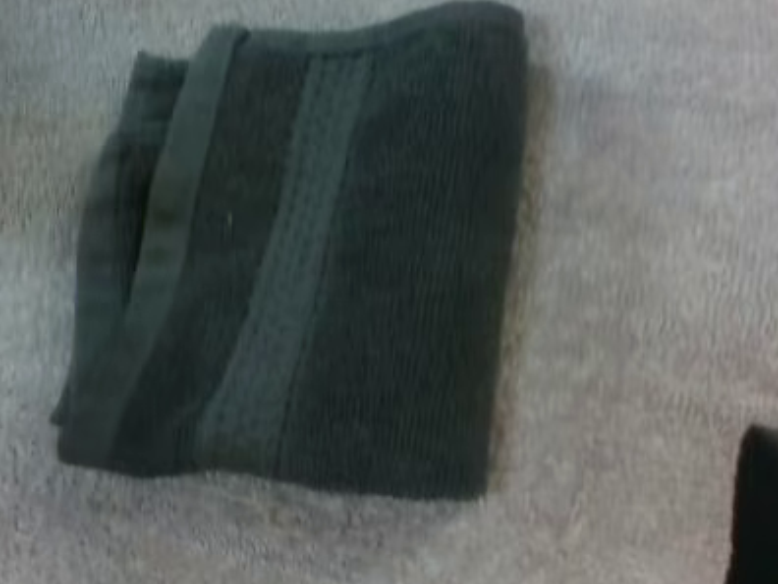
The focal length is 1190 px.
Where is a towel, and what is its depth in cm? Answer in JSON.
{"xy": [299, 215], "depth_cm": 38.4}
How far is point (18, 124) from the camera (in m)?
0.443
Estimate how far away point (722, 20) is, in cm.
35.8
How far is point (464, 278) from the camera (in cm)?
35.7
